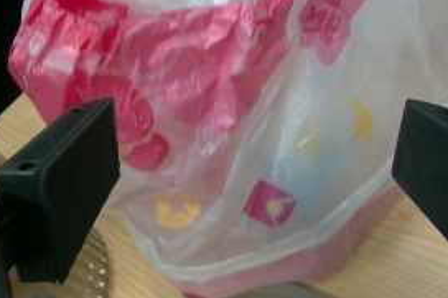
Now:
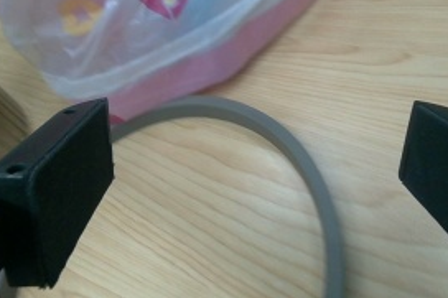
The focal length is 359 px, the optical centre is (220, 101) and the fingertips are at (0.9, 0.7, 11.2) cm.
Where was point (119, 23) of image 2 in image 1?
[218, 232]
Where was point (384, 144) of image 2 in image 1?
out of view
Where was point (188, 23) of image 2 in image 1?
[293, 226]
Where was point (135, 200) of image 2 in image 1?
out of view
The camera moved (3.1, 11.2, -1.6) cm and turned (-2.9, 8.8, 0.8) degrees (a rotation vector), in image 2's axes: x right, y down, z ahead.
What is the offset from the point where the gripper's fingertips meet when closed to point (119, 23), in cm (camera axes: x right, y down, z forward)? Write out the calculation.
Same point in image 1: (218, 232)
Lens distortion: small
Corrected for the turn = (218, 232) rotated by (2.9, -8.8, -0.8) degrees = (165, 214)
Parallax in y = 214 - 23 = 191 px
Pixels from centre = 214 - 101 = 113 px
Depth = (focal length × move down - pixels from centre × move ahead) / parallax = (359 × 11.2 - 113 × (-1.6)) / 191 = (4020.8 - (-180.8)) / 191 = 4201.6 / 191 = 22.0 cm
Right of the camera = (x - centre x) × depth / focal length = (119 - 220) × 22.0 / 359 = -6.2 cm
Down from the camera = (y - centre y) × depth / focal length = (23 - 101) × 22.0 / 359 = -4.8 cm
From the fingertips = (right, down, depth) - fingertips = (-6.2, -4.8, 22.0) - (0.9, 0.7, 11.2) = (-7.1, -5.5, 10.8) cm
Between the fingers? no
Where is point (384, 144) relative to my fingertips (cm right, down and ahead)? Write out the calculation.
Same point in image 1: out of view, so can't triangulate
Depth ≈ 20.7 cm
Right of the camera = (x - centre x) × depth / focal length = (384 - 220) × 20.7 / 359 = 9.5 cm
Down from the camera = (y - centre y) × depth / focal length = (144 - 101) × 20.7 / 359 = 2.5 cm
From the fingertips = (right, down, depth) - fingertips = (9.5, 2.5, 20.7) - (0.9, 0.7, 11.2) = (8.6, 1.8, 9.5) cm
Between the fingers? no
